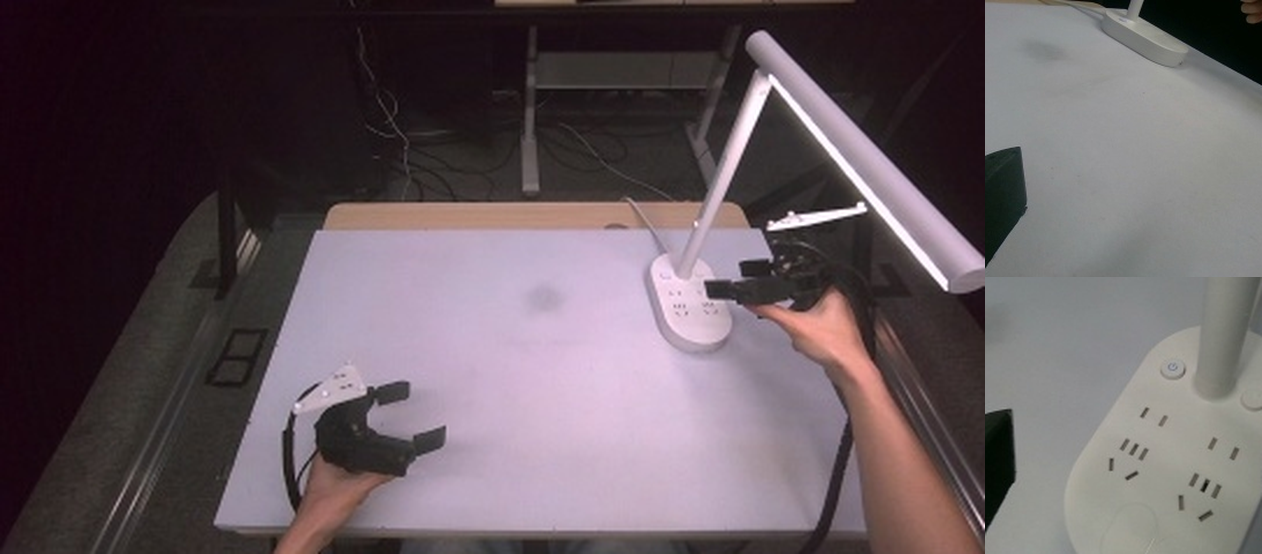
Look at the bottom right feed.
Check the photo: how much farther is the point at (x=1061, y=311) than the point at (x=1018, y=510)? by 8.1 cm
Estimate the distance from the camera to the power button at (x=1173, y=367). Roughly 21.9 cm.
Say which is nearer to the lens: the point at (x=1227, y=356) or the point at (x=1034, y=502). It looks like the point at (x=1227, y=356) is nearer.
